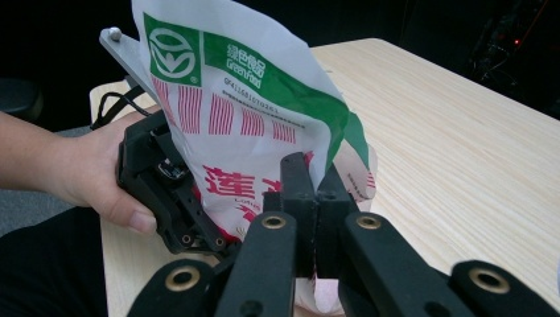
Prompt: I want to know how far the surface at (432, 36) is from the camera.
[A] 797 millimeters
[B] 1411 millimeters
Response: B

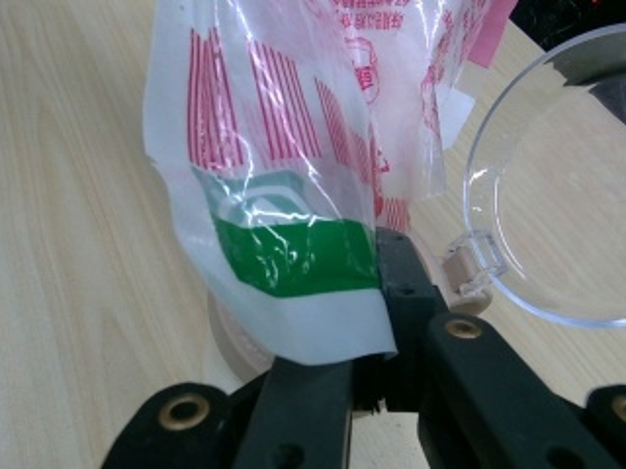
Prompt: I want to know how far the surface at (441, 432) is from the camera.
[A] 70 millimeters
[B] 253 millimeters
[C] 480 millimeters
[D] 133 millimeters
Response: A

